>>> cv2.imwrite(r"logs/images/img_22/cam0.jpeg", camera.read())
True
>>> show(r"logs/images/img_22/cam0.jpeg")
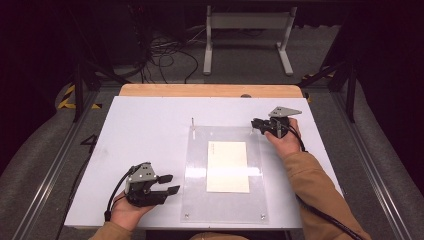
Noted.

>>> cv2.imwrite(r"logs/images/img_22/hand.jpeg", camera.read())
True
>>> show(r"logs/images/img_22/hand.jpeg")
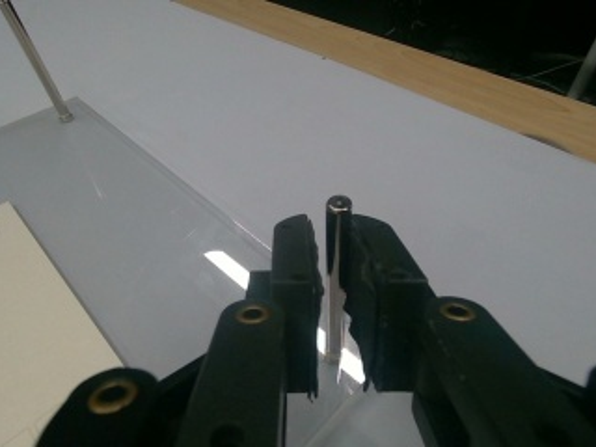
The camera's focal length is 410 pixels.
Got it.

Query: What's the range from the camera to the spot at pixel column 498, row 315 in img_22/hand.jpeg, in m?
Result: 0.154
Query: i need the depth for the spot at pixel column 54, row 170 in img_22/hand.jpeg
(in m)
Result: 0.215
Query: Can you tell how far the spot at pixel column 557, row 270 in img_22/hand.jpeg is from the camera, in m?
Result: 0.167
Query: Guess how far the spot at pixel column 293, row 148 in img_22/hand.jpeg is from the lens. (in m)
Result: 0.225
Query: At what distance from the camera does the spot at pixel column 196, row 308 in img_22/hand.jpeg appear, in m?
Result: 0.157
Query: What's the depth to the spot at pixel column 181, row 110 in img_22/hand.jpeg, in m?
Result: 0.255
